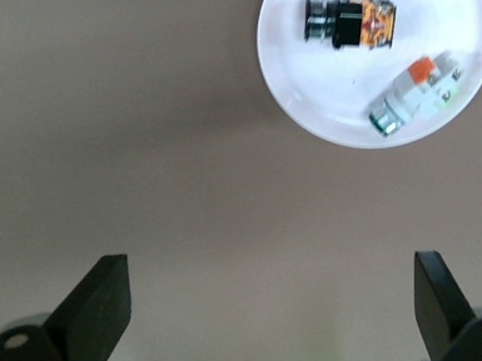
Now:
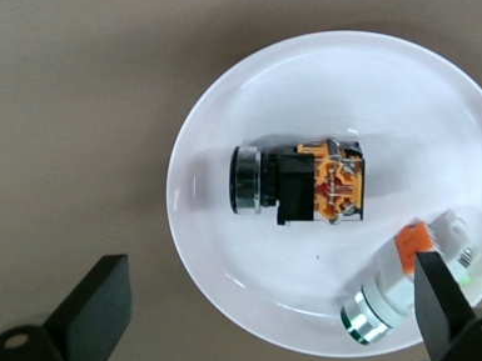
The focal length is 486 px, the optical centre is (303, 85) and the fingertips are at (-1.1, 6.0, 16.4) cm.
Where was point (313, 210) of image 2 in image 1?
[359, 40]
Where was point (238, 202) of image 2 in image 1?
[310, 33]
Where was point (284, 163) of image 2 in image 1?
[342, 9]
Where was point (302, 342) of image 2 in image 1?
[341, 138]
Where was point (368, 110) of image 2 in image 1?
out of view
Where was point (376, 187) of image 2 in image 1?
[399, 32]
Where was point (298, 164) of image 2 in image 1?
[351, 11]
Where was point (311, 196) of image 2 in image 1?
[358, 31]
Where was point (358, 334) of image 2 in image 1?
[381, 128]
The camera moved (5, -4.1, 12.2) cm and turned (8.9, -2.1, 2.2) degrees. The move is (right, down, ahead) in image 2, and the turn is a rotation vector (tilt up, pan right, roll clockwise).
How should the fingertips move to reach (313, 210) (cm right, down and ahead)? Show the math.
Same point in image 1: (359, 40)
Lens distortion: small
With the camera's turn undone = (359, 40) rotated by (-8.9, 2.1, -2.2) degrees = (377, 113)
Disparity in y = 113 - 210 = -97 px
Pixels from centre = 113 - 85 = 28 px
Depth = (focal length * move down - pixels from centre * move ahead) / disparity = (486 * (-4.1) - 28 * 12.2) / (-97) = (-1992.6 - 341.6) / (-97) = -2334.2 / (-97) = 24.1 cm
Right of the camera = (x - centre x) * depth / focal length = (313 - 303) * 24.1 / 486 = 0.5 cm
Down from the camera = (y - centre y) * depth / focal length = (210 - 85) * 24.1 / 486 = 6.2 cm
Offset = (right, down, depth) - fingertips = (0.5, 6.2, 24.1) - (-1.1, 6.0, 16.4) = (1.6, 0.2, 7.7) cm
If I closed now, would that point be between the fingertips? no
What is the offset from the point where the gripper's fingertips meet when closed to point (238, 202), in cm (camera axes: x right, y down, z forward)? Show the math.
Same point in image 1: (310, 33)
Lens distortion: small
With the camera's turn undone = (310, 33) rotated by (-8.9, 2.1, -2.2) degrees = (327, 108)
Disparity in y = 108 - 202 = -94 px
Pixels from centre = 108 - 85 = 23 px
Depth = (focal length * move down - pixels from centre * move ahead) / disparity = (486 * (-4.1) - 23 * 12.2) / (-94) = (-1992.6 - 280.6) / (-94) = -2273.2 / (-94) = 24.2 cm
Right of the camera = (x - centre x) * depth / focal length = (238 - 303) * 24.2 / 486 = -3.2 cm
Down from the camera = (y - centre y) * depth / focal length = (202 - 85) * 24.2 / 486 = 5.8 cm
Offset = (right, down, depth) - fingertips = (-3.2, 5.8, 24.2) - (-1.1, 6.0, 16.4) = (-2.1, -0.2, 7.8) cm
If I closed now, would that point be between the fingertips? no
